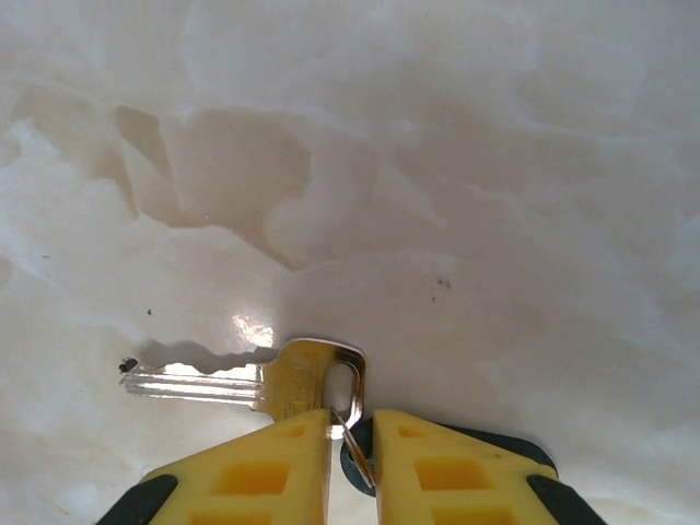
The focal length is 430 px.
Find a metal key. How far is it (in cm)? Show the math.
Location: (286, 387)
Opposite edges: (128, 367), (364, 385)
Size in pixels = √((364 − 128)² + (385 − 367)²) = 237 px
Actual size ≈ 5.5 cm
Distance from the camera = focal length × actual size ÷ size in pixels = 430 × 5.5 ÷ 237 = 10.0 cm
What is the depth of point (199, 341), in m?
0.096
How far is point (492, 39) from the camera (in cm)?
7.4
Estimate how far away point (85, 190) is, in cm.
8.9
